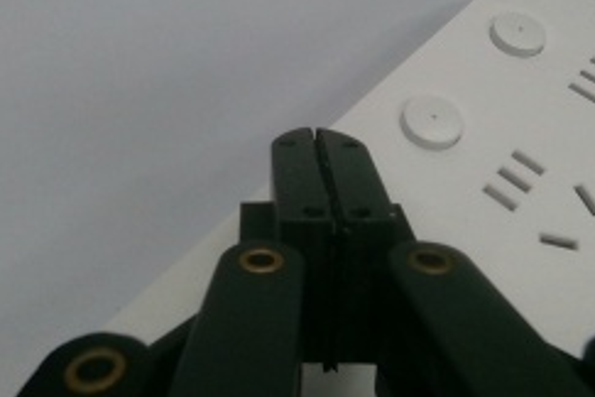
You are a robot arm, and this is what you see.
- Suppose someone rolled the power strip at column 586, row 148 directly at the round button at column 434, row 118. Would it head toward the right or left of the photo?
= left
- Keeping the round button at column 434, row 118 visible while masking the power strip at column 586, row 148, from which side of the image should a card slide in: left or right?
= right
